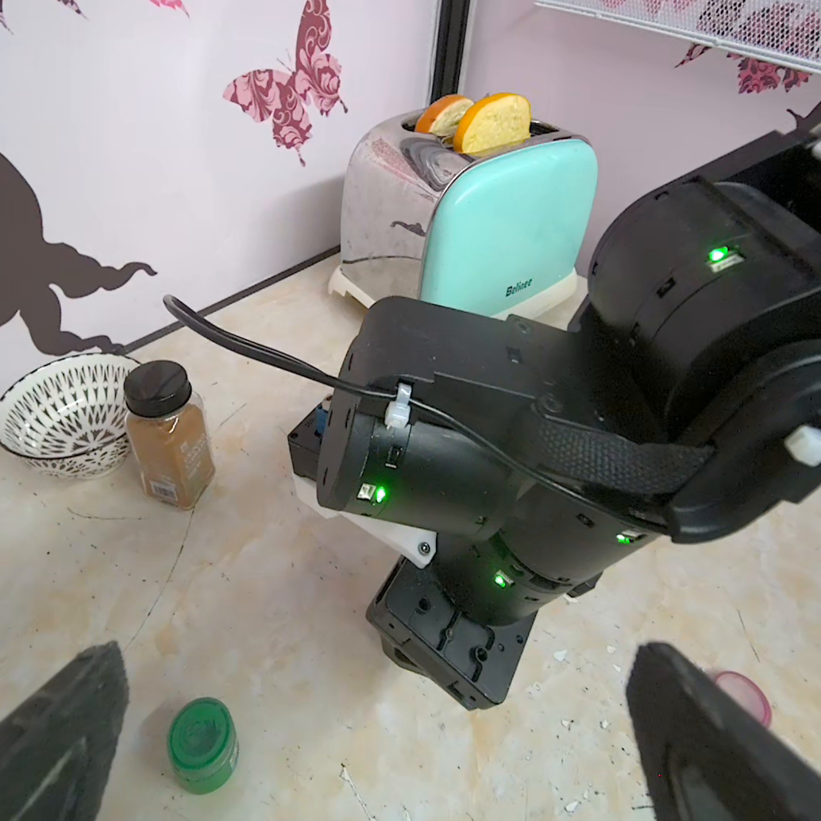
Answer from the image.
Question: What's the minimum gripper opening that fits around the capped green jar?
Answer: ~0.034 meters

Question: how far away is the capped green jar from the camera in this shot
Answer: ~0.275 meters

